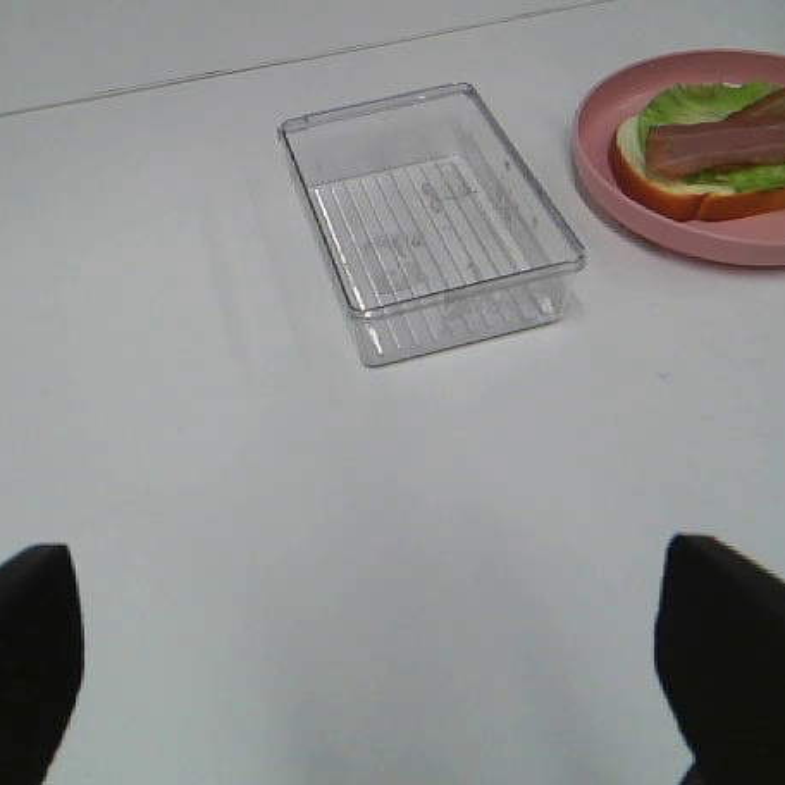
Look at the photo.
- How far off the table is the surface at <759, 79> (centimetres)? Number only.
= 2.0
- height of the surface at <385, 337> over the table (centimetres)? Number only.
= 1.6
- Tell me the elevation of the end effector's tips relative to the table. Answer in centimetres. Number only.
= 24.3
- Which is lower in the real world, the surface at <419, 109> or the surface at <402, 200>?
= surface at <402, 200>
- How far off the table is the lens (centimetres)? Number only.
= 35.5
